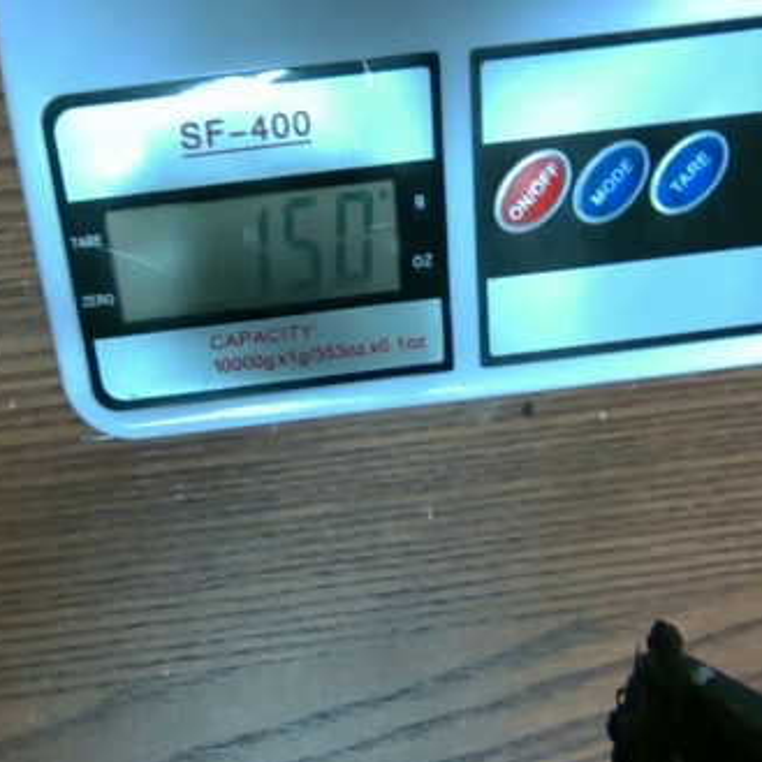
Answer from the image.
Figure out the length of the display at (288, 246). About 51 mm.
